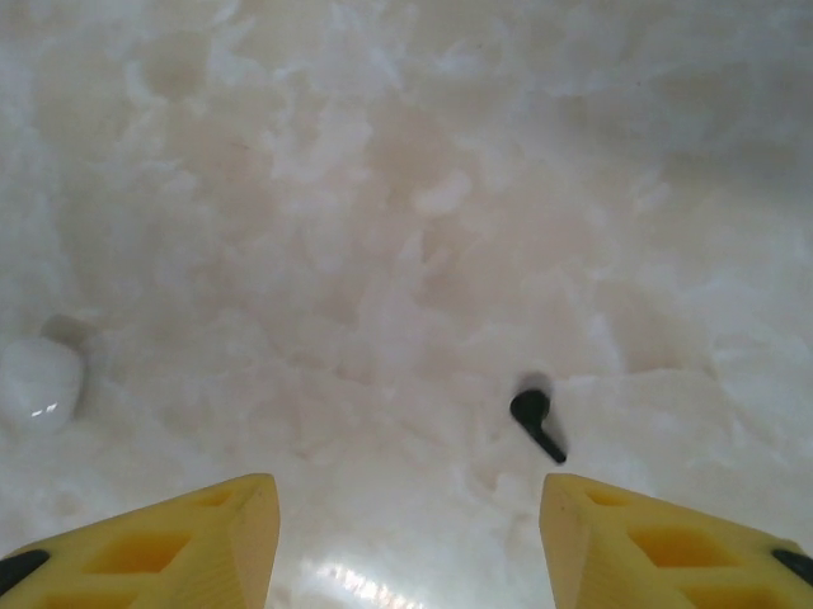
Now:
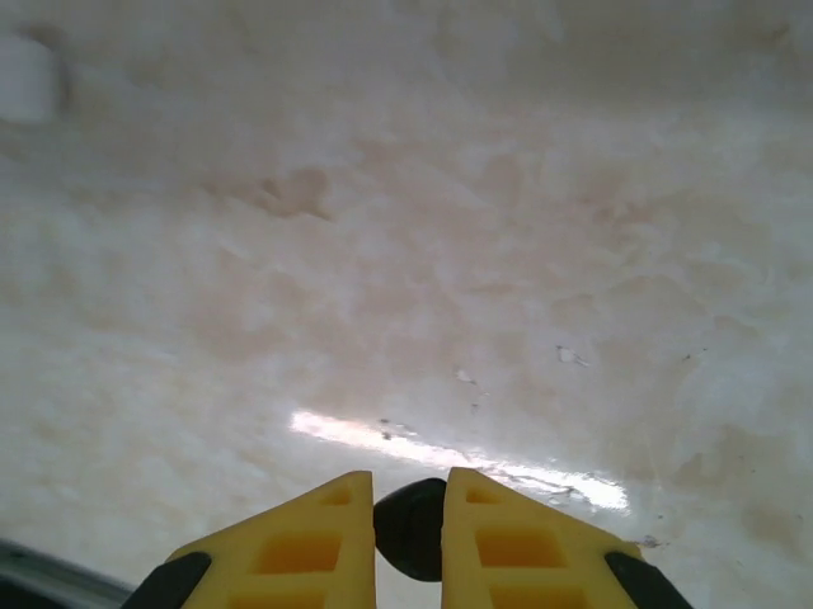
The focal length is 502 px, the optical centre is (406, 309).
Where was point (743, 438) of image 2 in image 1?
out of view
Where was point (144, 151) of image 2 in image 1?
[152, 495]
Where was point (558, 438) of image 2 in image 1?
out of view
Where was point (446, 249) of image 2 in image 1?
out of view
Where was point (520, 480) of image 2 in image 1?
out of view
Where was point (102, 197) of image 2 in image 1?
[92, 518]
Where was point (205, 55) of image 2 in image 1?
[247, 434]
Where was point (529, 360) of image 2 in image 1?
out of view
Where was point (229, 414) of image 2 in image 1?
out of view
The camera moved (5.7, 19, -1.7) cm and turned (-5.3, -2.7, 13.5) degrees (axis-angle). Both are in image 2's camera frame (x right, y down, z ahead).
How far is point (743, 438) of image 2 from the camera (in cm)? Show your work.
Same point in image 1: out of view, so can't triangulate
Depth by eye ≈ 22.3 cm
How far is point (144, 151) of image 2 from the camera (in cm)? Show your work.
Same point in image 1: (152, 495)
Lens distortion: small
With the camera's turn undone = (152, 495) rotated by (5.3, 2.7, -13.5) degrees = (231, 489)
Parallax in y = 489 - 151 = 338 px
Pixels from centre = 489 - 309 = 180 px
Depth = (focal length × move down - pixels from centre × move ahead) / parallax = (502 × 19 - 180 × (-1.7)) / 338 = (9538 - (-306)) / 338 = 9844 / 338 = 29.1 cm
